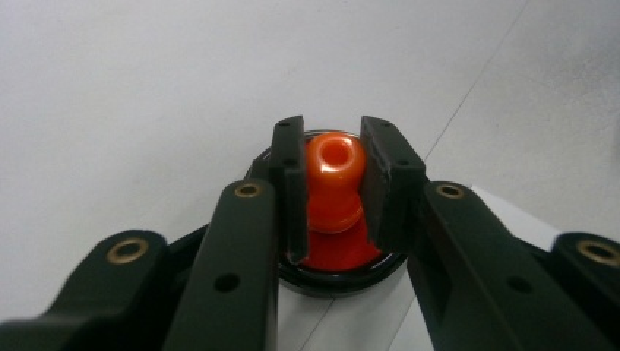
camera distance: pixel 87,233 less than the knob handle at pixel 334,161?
No
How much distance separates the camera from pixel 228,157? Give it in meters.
0.144 meters
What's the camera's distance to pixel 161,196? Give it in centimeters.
13.1 centimeters
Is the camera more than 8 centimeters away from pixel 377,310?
Yes
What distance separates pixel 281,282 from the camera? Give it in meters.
0.110 meters
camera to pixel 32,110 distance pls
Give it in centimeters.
15.3 centimeters
